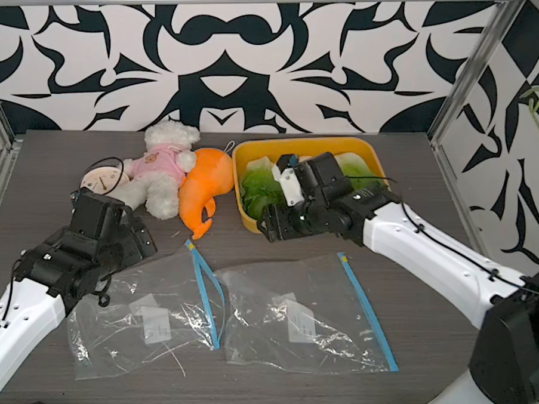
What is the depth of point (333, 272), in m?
0.980
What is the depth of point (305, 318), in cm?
89.4
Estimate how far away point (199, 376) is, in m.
0.838
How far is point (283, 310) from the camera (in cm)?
90.5
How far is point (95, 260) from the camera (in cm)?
61.0
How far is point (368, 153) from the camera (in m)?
1.108
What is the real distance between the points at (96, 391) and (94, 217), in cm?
40.8
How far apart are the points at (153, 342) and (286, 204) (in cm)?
37.3
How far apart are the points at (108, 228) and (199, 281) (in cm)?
31.8
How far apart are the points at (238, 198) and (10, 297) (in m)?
0.596
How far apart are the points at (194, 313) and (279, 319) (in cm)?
18.0
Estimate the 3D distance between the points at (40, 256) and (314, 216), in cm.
40.7
